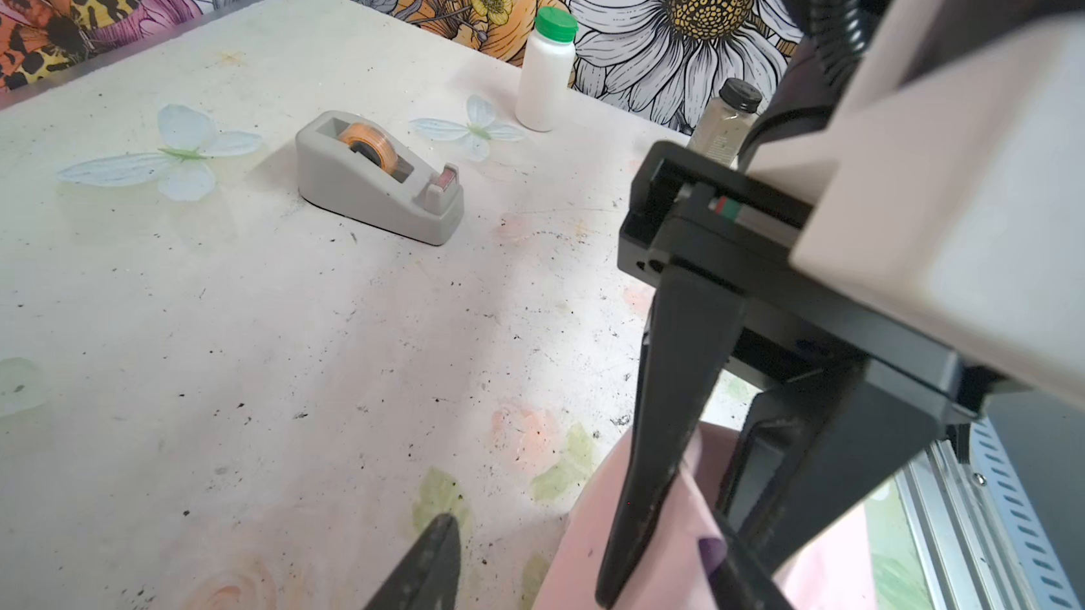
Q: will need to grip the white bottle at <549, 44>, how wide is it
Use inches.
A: 1.9 inches
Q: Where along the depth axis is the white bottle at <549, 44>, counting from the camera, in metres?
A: 0.429 metres
